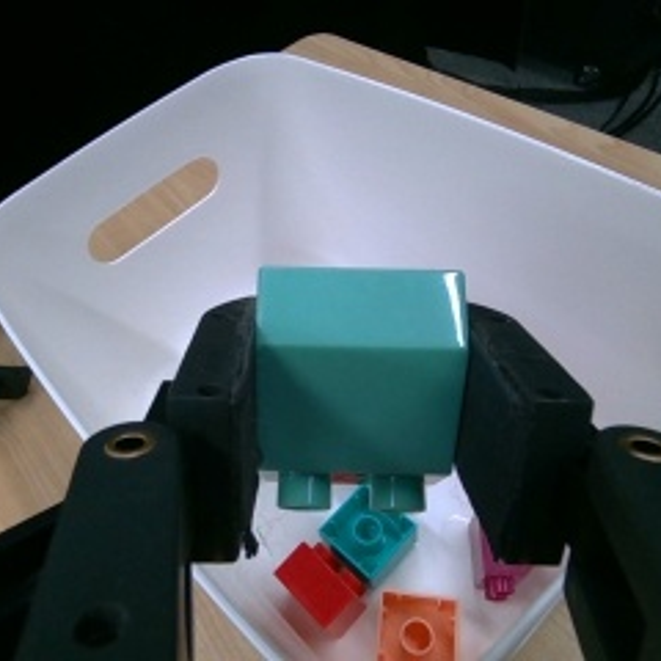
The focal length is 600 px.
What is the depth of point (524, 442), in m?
0.076
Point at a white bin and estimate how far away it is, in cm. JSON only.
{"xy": [607, 232], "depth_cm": 21.4}
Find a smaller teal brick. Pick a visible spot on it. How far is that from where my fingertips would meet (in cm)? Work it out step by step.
Where the fingertips would meet: pixel (351, 376), depth ≈ 11.2 cm
Smaller teal brick: pixel (370, 532), depth ≈ 27.2 cm
Ahead = object depth - fingertip depth = 27.2 - 11.2 = 16.0 cm
Right of the fingertips ≈ 2.2 cm
Down from the fingertips ≈ 8.3 cm
Straight-line distance = √(ahead² + right² + down²) = √(16.0² + 2.2² + 8.3²) = 18.2 cm
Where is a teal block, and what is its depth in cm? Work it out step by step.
Location: (356, 373)
Opposite edges: (362, 268), (362, 472)
Apparent span = 472 - 268 = 204 px
Real span ≈ 3.5 cm
Distance from the camera = focal length × real span / apparent span = 600 × 3.5 / 204 = 10.3 cm
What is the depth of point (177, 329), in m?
0.367
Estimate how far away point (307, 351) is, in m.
0.095
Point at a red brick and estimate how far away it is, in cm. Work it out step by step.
Location: (320, 579)
Opposite edges: (289, 552), (354, 617)
Apparent span = √((354 - 289)² + (617 - 552)²) = 92 px
Real span ≈ 3.7 cm
Distance from the camera = focal length × real span / apparent span = 600 × 3.7 / 92 = 24.1 cm
